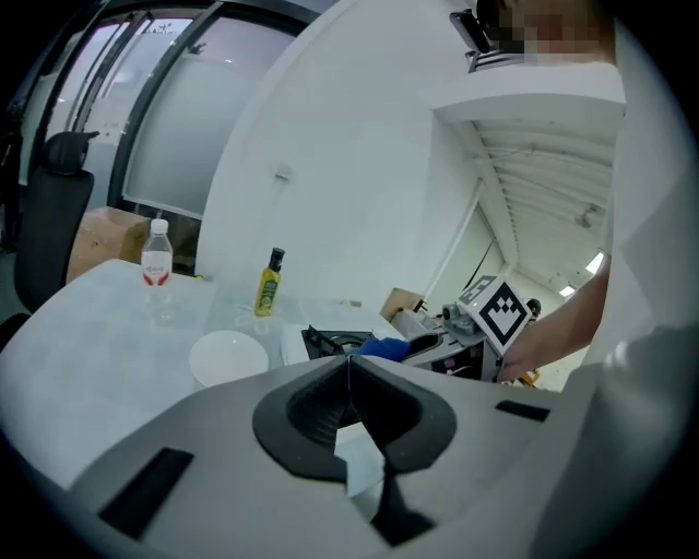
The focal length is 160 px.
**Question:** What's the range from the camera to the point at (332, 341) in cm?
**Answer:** 33.9 cm

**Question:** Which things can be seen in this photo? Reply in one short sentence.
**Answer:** There is a clear plastic bottle with a white cap, a yellow bottle with a dark cap, a round white plate, a black office chair, a cardboard box and a cube with a black-and-white marker.

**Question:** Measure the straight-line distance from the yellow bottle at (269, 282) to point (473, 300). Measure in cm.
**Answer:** 44.1 cm

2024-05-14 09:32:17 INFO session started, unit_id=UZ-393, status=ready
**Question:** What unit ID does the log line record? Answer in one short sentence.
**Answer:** The unit ID recorded is UZ-393.

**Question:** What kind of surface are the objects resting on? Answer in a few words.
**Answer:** A white tabletop

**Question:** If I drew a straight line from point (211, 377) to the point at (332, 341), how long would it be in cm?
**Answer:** 24.6 cm

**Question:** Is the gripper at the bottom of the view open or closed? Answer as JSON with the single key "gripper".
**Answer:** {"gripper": "closed"}

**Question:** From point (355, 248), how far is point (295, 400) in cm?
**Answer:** 125.9 cm

